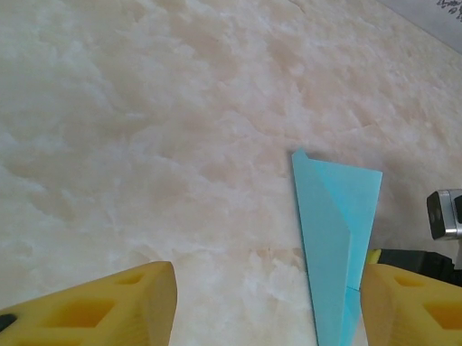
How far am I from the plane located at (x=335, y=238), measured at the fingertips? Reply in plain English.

From the fingertips, the distance to the plane located at (x=335, y=238) comes to 20.5 centimeters.

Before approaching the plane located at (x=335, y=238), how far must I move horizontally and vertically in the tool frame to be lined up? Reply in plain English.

Aligning the claw with the plane located at (x=335, y=238) in the gripper's own frame takes 5.4 centimeters to the right and 11.8 centimeters down.

